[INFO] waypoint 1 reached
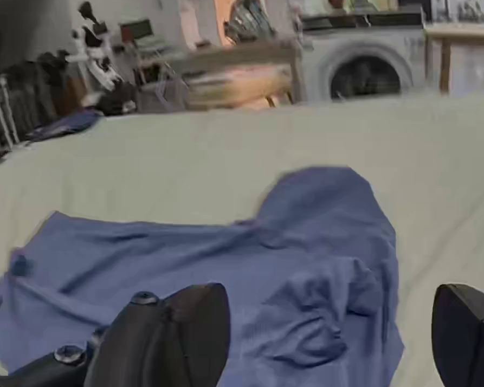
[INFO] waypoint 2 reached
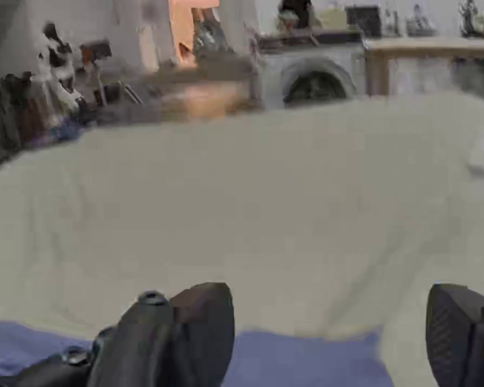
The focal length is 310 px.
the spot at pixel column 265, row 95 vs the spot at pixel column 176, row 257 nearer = The spot at pixel column 176, row 257
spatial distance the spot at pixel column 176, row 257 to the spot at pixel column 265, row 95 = 136.7 centimeters
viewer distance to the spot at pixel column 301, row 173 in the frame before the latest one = 46.2 centimeters
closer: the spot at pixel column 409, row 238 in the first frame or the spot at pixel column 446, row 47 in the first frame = The spot at pixel column 409, row 238 in the first frame
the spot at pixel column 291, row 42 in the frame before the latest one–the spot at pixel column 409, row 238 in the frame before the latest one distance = 130.7 centimeters
